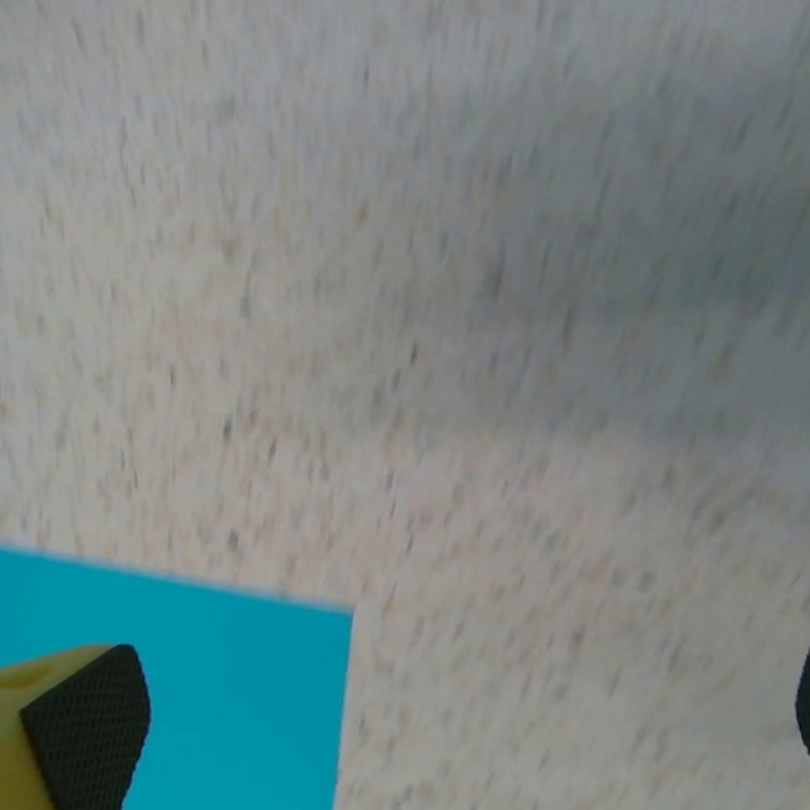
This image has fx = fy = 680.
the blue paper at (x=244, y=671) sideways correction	63 mm left
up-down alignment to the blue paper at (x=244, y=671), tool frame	75 mm down
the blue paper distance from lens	191 mm
